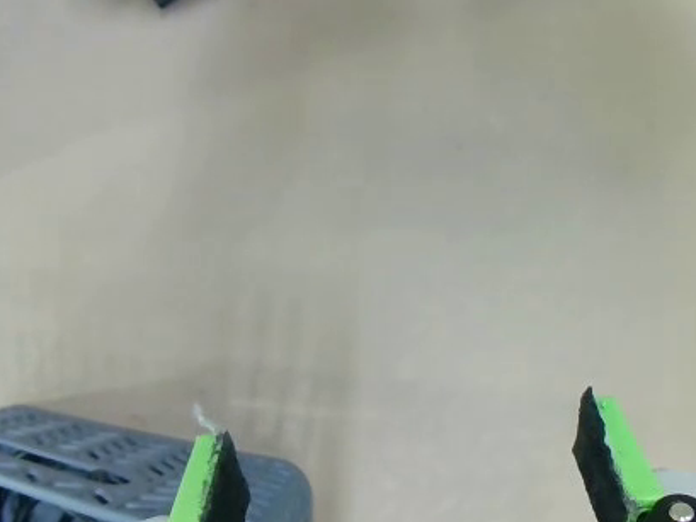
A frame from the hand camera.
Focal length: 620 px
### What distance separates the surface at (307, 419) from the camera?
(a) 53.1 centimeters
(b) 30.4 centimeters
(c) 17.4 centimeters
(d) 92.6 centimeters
(b) 30.4 centimeters

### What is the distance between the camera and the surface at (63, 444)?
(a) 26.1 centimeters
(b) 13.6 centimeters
(a) 26.1 centimeters

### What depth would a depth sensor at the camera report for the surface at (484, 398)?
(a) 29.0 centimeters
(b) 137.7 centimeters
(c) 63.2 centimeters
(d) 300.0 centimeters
(a) 29.0 centimeters

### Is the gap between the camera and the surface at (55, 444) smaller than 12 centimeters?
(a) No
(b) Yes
(a) No

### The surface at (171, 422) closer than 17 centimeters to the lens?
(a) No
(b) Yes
(a) No

